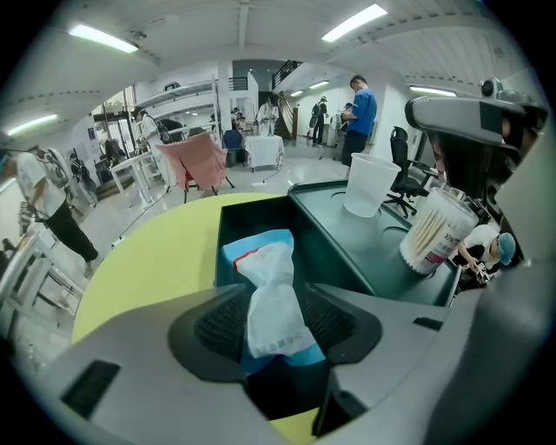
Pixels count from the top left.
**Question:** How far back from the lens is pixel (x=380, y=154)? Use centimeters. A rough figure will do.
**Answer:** 311 centimeters

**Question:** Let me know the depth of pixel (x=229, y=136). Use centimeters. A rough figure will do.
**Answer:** 284 centimeters

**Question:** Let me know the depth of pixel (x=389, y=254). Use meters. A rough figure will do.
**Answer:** 0.12 meters

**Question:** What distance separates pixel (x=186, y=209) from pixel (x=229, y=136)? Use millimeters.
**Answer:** 3399 millimeters

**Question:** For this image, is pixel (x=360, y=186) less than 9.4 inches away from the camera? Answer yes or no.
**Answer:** Yes

